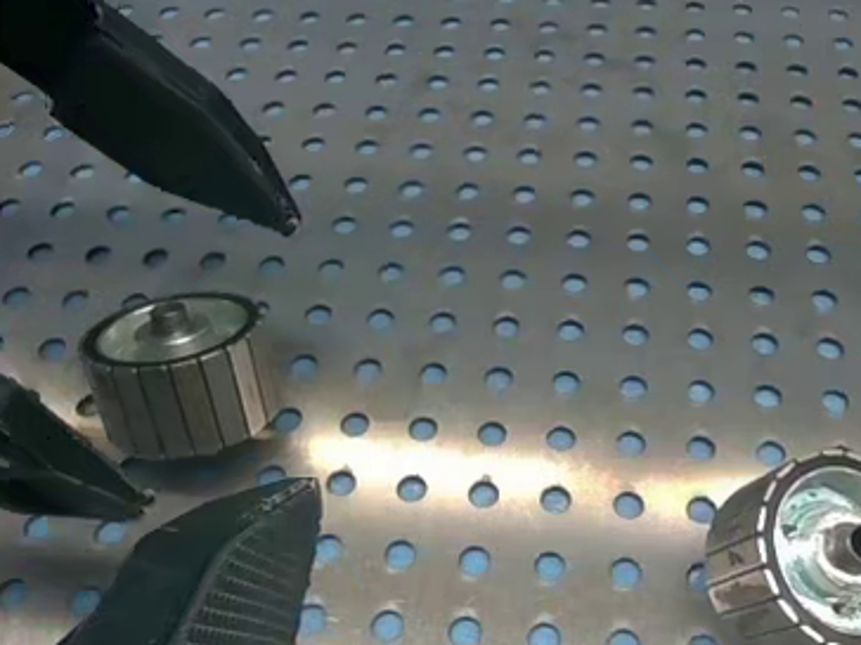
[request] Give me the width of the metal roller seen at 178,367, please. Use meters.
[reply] Looks like 0.036 m.
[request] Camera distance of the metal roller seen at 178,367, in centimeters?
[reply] It's about 18.9 cm away.
